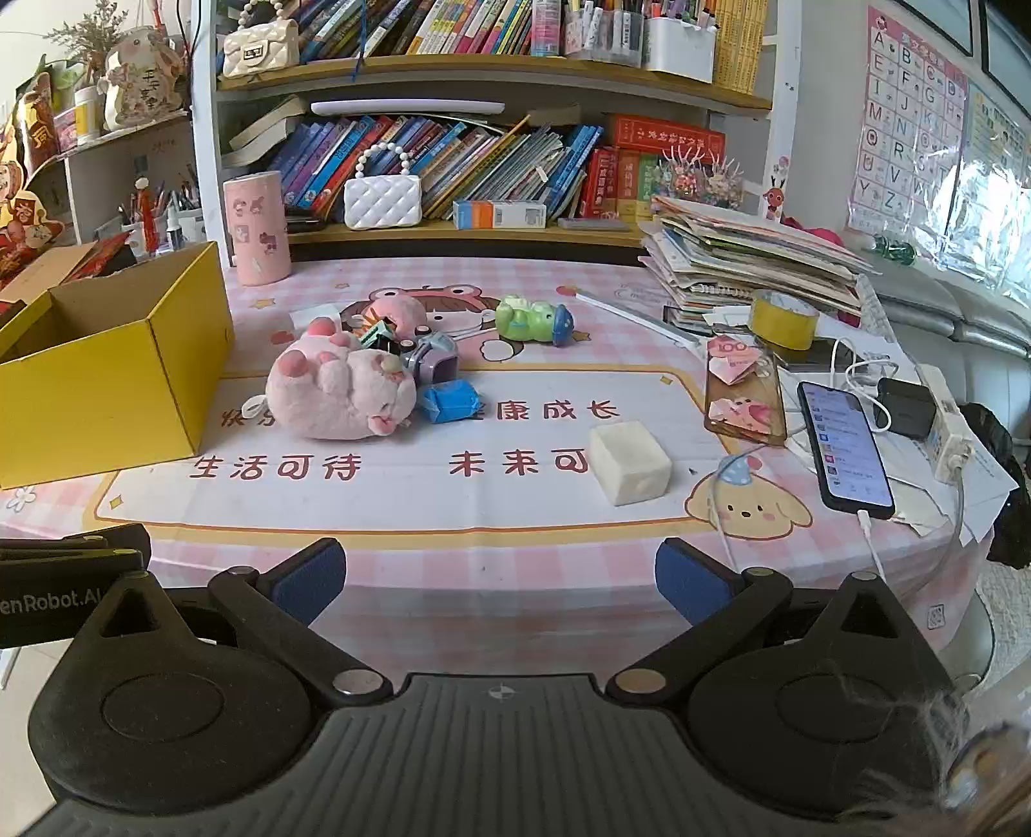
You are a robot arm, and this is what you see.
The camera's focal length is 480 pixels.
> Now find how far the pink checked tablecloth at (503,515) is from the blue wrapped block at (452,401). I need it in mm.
Estimated: 107 mm.
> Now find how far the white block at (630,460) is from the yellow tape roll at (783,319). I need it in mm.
Estimated: 332 mm.
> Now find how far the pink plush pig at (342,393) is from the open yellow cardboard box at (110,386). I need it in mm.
Estimated: 189 mm.
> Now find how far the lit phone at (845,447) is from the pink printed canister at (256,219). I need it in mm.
Estimated: 756 mm.
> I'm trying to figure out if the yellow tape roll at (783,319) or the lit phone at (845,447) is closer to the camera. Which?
the lit phone
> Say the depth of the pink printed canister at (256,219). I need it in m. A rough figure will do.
The camera is 0.57 m from the pink printed canister at (256,219).
